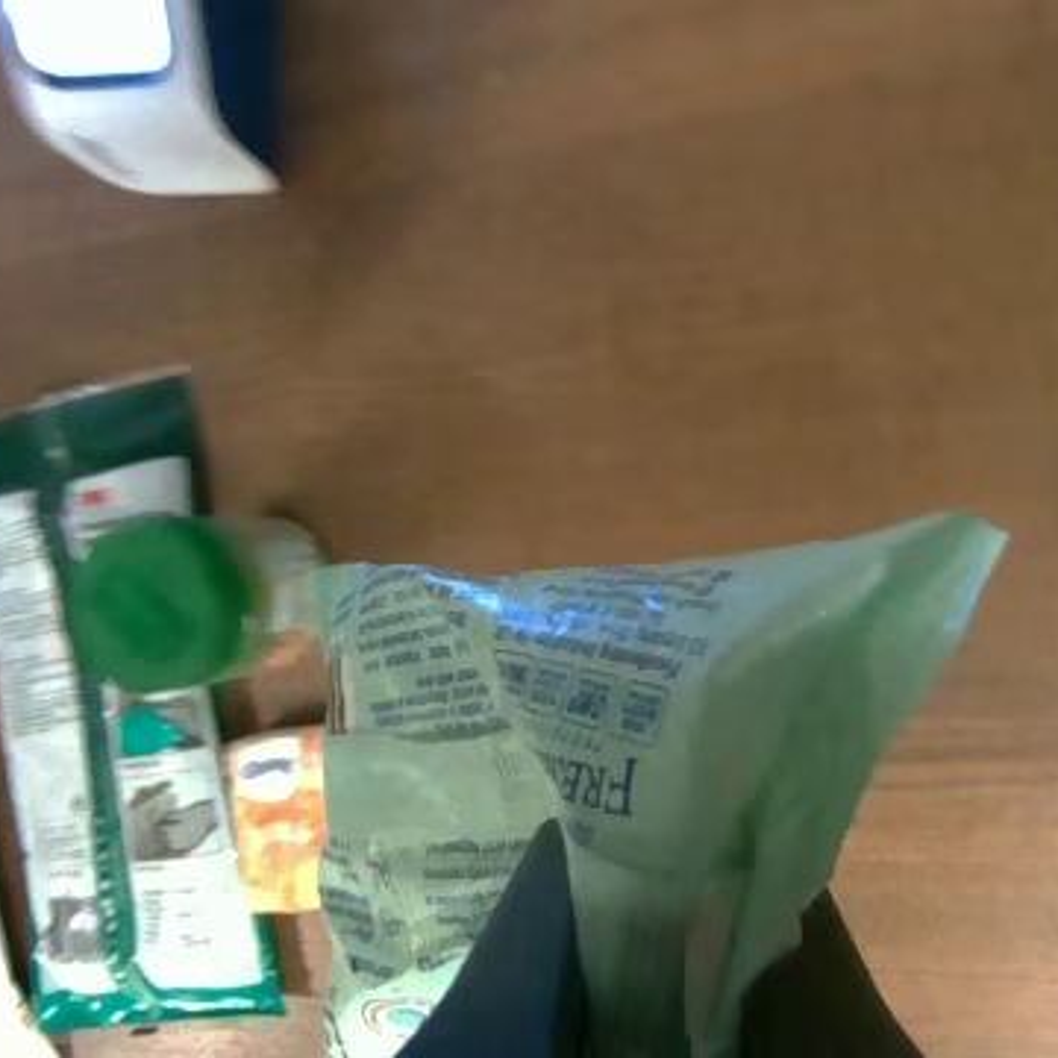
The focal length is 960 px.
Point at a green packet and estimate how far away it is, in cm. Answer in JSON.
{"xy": [154, 953], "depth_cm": 43.4}
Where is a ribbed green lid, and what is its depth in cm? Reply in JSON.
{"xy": [163, 583], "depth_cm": 35.1}
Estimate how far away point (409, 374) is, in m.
0.418
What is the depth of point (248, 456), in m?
0.440
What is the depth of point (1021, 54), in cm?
34.9
